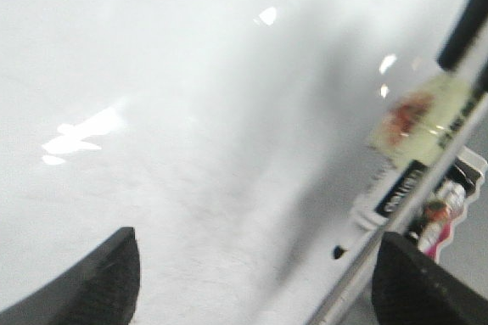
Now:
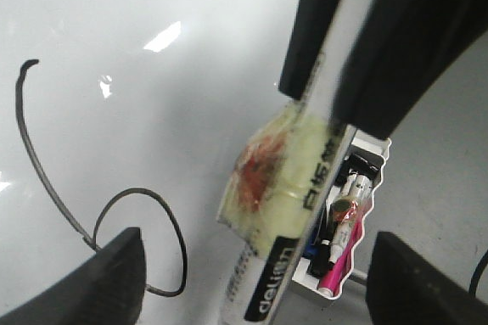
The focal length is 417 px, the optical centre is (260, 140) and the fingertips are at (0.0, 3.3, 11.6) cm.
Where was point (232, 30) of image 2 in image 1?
[394, 14]
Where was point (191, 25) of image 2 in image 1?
[358, 7]
